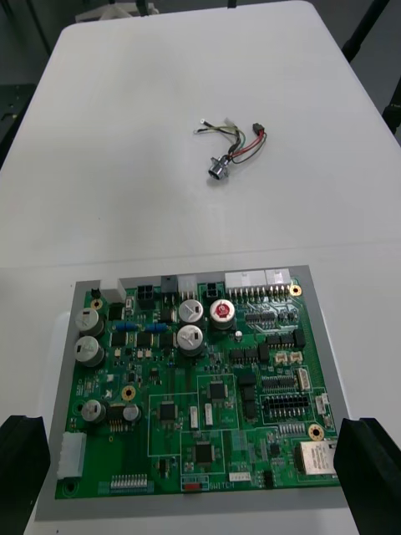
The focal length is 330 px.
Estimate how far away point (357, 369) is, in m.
0.353
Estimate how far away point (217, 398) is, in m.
0.221
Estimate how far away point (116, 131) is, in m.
0.649
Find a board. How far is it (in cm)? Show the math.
Position in the image: (256, 399)
Opposite edges: (71, 388), (322, 377)
Apparent size = √((322 - 71)² + (388 - 377)²) = 251 px
True size ≈ 17.5 cm
Distance = focal length × true size / apparent size = 330 × 17.5 / 251 = 23.0 cm
